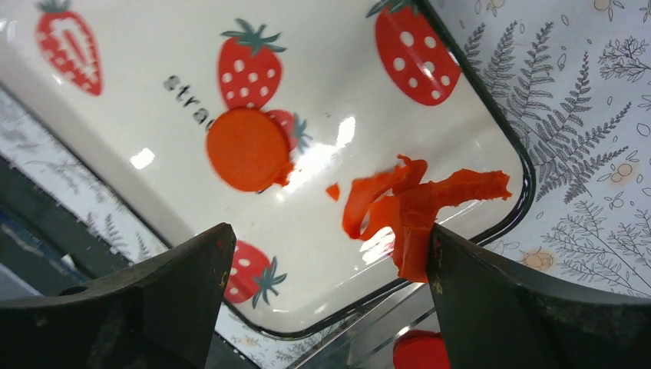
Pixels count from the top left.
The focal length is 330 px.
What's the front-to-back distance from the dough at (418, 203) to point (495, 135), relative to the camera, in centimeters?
7.8
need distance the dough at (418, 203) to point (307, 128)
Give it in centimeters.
12.6
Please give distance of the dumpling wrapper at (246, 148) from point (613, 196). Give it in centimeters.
25.9
